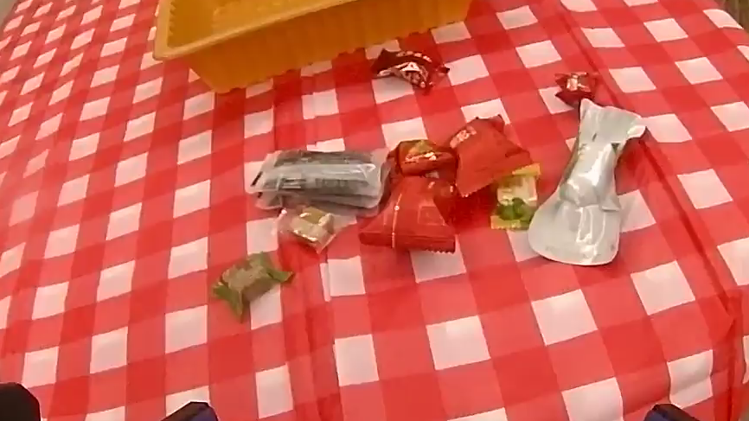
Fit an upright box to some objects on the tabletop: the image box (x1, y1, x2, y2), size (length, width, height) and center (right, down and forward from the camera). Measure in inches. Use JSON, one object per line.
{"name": "silver foil pouch", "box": [528, 99, 645, 265], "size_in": [4.2, 1.8, 0.9], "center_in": [4.9, -0.6, 14.1]}

